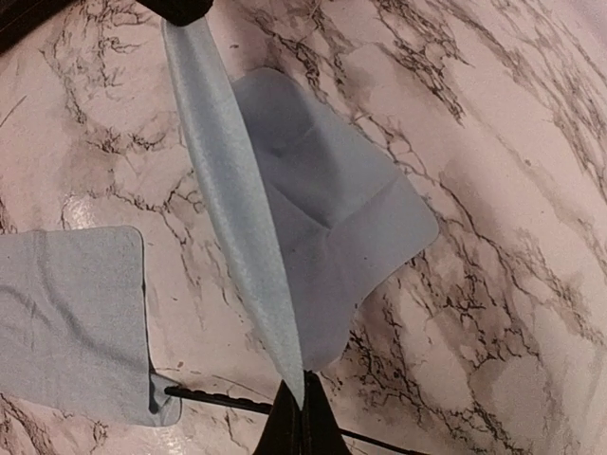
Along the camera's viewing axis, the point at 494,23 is 0.208 m out.
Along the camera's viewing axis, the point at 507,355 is 0.145 m out.
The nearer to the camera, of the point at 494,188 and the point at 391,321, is the point at 391,321.
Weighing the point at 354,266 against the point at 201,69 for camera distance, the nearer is the point at 201,69.
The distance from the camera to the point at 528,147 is 0.178 m.
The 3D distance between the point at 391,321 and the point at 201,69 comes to 0.132 m.
